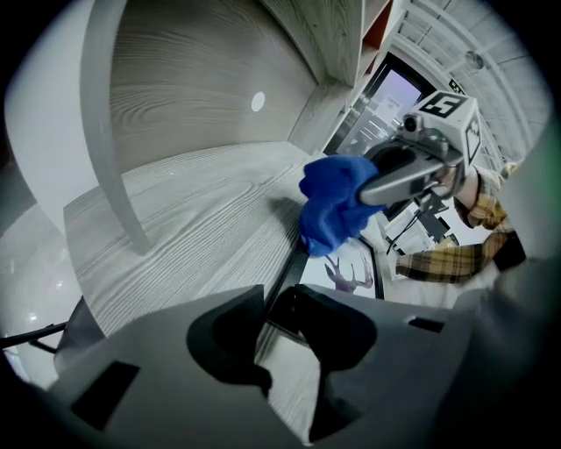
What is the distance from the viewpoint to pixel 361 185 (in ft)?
0.388

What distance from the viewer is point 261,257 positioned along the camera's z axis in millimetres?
129

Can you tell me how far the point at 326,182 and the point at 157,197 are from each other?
0.187 meters

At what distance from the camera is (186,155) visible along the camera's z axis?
18.5 centimetres

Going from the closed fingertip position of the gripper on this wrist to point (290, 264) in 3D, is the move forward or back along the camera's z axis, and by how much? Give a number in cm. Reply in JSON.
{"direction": "forward", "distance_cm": 2.4}

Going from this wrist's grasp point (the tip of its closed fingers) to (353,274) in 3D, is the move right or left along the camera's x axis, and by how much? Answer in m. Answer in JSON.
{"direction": "right", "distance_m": 0.085}

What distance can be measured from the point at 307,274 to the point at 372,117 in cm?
270.4

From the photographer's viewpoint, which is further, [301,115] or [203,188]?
[301,115]

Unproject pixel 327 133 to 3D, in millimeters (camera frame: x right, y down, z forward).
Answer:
(197, -369, 467)

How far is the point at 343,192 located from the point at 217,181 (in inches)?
6.39

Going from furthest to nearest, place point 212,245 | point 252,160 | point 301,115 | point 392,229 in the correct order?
1. point 392,229
2. point 301,115
3. point 252,160
4. point 212,245

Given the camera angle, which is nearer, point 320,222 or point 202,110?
point 320,222

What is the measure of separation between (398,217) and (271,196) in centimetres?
289.9

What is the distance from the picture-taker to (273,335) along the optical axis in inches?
3.45

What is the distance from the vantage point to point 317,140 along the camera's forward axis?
1.611 feet

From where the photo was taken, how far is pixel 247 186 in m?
0.195

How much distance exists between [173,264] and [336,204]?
0.159 metres

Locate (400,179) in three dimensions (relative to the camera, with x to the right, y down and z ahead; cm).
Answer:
(11.5, -4.2, 9.7)

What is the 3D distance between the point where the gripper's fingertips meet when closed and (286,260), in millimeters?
32

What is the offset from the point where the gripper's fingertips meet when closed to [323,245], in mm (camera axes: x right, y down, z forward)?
(43, -28, 37)

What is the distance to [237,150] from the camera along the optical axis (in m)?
0.272

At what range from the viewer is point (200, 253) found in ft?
0.341

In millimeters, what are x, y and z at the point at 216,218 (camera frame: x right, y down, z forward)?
(-68, -5, 135)

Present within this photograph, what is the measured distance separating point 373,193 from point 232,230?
14.9cm

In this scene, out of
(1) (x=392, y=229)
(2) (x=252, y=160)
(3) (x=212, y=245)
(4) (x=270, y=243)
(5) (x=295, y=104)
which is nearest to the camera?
(3) (x=212, y=245)

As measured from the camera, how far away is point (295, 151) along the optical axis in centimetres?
48.0

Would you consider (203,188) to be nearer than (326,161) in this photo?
No
